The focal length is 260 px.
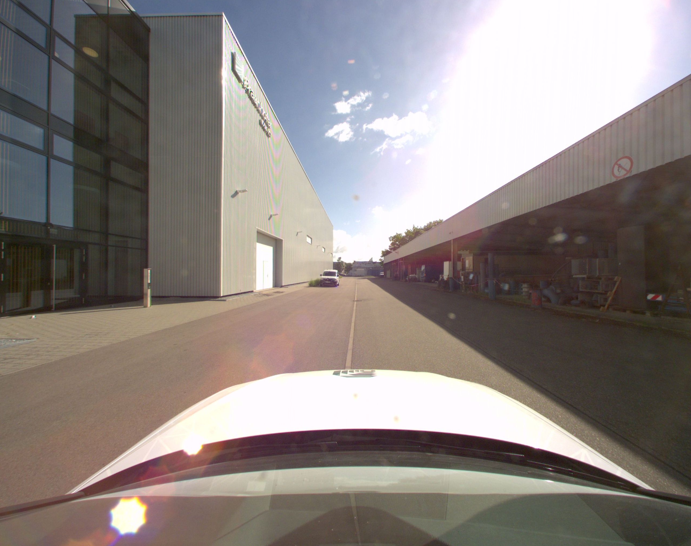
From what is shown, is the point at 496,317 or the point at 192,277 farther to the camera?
the point at 192,277

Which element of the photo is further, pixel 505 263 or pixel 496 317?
pixel 505 263

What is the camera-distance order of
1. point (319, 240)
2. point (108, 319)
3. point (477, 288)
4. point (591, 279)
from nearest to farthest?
point (108, 319)
point (591, 279)
point (477, 288)
point (319, 240)

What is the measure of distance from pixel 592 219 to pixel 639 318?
14321mm

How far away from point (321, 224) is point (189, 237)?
37.6m

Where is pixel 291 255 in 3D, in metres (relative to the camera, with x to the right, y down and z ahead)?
(-5.65, -1.78, 27.25)

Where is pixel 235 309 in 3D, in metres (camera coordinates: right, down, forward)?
(-4.23, 1.40, 10.11)

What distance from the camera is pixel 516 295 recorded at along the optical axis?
13.9 m

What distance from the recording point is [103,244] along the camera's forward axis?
13.7m

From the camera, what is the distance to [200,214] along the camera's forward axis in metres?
13.4

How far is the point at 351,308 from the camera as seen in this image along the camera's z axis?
11.7 meters

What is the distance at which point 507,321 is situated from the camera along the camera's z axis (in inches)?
294

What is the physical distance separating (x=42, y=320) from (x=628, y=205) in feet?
83.9

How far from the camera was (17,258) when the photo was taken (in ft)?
27.8

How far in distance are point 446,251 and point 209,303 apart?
125 feet

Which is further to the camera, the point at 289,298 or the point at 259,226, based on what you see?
the point at 259,226

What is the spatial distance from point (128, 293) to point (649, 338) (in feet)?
63.3

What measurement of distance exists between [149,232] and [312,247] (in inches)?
1068

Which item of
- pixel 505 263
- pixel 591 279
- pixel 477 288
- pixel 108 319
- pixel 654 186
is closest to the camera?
pixel 108 319

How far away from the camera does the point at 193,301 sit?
42.5 feet

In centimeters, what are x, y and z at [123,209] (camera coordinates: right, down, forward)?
(-1139, -319, 1358)

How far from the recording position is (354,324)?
306 inches

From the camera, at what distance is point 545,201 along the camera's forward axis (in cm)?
998
